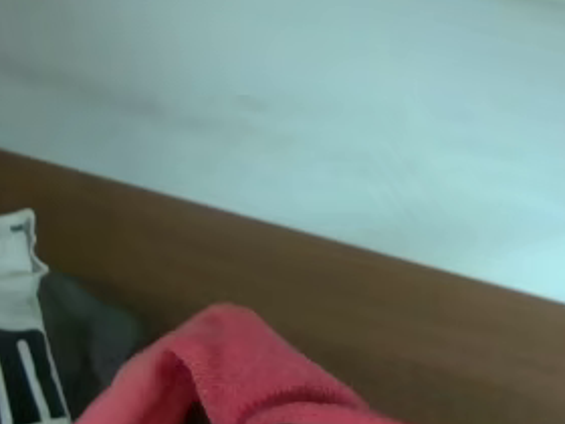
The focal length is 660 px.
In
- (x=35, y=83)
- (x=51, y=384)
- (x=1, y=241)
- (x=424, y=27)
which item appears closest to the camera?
(x=51, y=384)

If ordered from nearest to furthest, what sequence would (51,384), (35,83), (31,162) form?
(51,384) → (35,83) → (31,162)

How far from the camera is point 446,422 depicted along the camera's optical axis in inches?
27.37

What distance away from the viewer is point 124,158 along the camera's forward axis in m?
0.782

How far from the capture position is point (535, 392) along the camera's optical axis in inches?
29.59

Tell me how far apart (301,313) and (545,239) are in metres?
0.305

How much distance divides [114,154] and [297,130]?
0.749 feet

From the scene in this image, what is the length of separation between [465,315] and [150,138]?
1.412 ft

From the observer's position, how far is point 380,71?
663 mm

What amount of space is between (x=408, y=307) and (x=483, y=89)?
27.1 cm

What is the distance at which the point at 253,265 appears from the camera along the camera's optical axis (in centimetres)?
77.3

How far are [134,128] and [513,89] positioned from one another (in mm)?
410

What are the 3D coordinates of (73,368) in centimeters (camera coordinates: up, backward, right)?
(-14.1, -58.3, -18.9)

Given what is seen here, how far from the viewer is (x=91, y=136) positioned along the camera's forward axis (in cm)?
76.6

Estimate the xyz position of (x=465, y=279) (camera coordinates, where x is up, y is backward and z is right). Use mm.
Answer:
(-85, -846, 229)

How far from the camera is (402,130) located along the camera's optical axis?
709mm

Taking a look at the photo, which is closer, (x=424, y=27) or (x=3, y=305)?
(x=3, y=305)

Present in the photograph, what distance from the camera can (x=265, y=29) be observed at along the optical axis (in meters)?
0.645

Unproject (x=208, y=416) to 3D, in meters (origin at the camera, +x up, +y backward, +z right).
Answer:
(-0.027, -0.085, -0.010)

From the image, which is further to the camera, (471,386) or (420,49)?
(471,386)

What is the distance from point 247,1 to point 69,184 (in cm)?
32.4

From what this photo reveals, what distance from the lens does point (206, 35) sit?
65.8 cm

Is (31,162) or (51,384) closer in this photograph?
(51,384)
